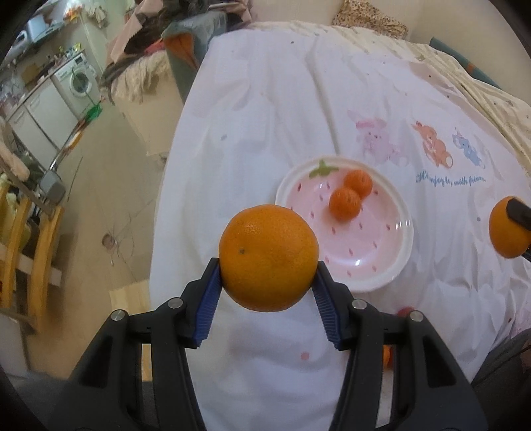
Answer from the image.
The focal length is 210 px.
will need to grip the big orange at 268,257, how wide is it

around 55 millimetres

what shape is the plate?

The plate is round.

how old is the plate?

can't tell from the photo

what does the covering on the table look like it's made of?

It looks like fabric.

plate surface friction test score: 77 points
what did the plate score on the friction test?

77 points

